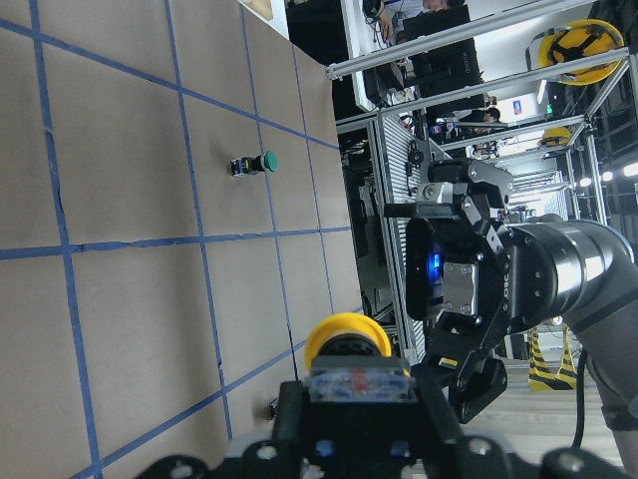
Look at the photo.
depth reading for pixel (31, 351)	45.9 cm
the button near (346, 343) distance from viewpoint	18.8 cm
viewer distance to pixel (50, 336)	47.9 cm
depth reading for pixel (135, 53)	65.0 cm
